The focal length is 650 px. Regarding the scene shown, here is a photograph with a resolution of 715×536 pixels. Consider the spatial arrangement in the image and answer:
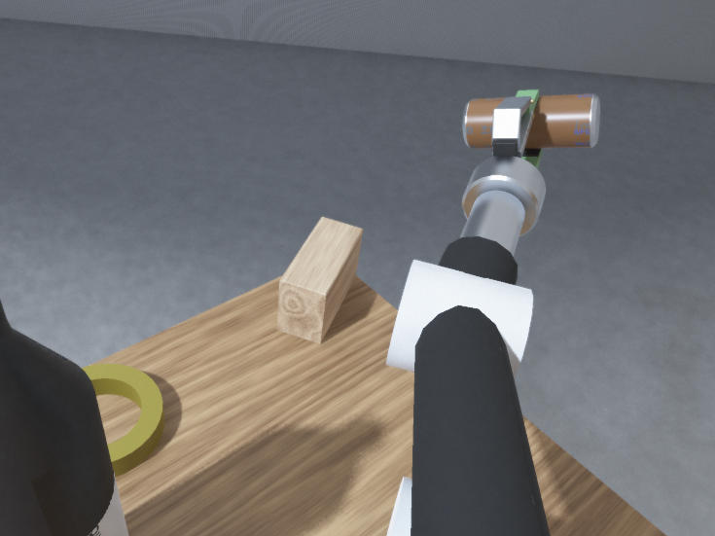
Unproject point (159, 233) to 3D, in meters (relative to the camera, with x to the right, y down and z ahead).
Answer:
(-0.624, -0.107, 2.052)

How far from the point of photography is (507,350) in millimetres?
427

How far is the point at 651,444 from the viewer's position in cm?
165.6

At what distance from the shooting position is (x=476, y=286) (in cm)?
45.3

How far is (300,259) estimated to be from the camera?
0.696 metres

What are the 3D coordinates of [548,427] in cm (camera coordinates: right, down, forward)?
(48.9, 41.0, 165.7)

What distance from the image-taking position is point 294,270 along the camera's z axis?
68.0 cm

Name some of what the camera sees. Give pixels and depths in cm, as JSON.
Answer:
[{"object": "block", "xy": [318, 279], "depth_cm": 67.5}, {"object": "can", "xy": [548, 125], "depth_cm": 65.1}]

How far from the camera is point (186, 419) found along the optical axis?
61.6cm

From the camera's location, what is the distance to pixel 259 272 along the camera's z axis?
197.1cm

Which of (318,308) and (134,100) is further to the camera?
(134,100)

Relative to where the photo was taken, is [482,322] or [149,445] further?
[149,445]

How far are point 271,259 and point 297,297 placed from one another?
136.7 centimetres

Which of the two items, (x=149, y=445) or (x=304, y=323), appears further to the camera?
(x=304, y=323)

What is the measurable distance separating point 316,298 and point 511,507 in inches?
16.36

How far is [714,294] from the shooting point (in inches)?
85.09

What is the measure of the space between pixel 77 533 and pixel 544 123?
1.763 ft

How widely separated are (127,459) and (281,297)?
0.711ft
